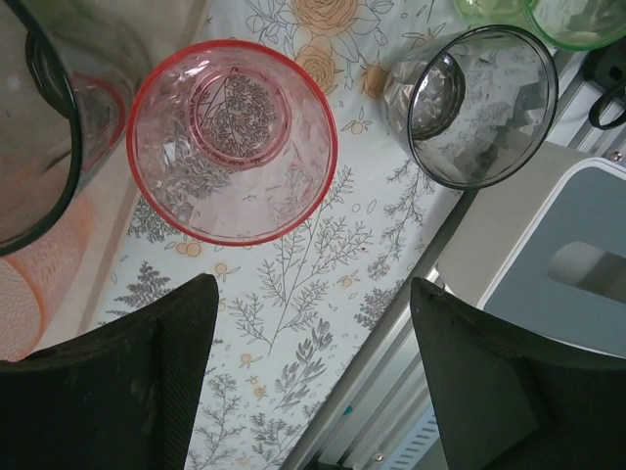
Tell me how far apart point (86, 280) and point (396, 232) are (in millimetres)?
224

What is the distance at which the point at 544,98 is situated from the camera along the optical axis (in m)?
0.181

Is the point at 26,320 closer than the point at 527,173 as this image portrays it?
Yes

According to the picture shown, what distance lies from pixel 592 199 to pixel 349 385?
9.58 inches

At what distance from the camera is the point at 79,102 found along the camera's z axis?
0.092 meters

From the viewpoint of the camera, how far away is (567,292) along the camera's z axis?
0.253m

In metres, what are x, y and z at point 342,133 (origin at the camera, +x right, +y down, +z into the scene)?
(0.022, -0.066, 0.247)

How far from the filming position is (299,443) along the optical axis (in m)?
0.383

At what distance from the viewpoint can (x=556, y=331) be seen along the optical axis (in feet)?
0.876

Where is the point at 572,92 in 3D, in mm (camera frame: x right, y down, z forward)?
(180, -98, 259)

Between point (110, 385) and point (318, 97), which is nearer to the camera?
point (110, 385)

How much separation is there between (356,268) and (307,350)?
8.6 centimetres

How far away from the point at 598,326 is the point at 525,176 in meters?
0.130

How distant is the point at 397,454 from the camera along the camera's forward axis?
41.1cm

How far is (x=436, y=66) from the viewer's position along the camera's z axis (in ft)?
0.766

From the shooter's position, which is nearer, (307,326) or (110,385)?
(110,385)

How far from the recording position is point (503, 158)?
19.8cm
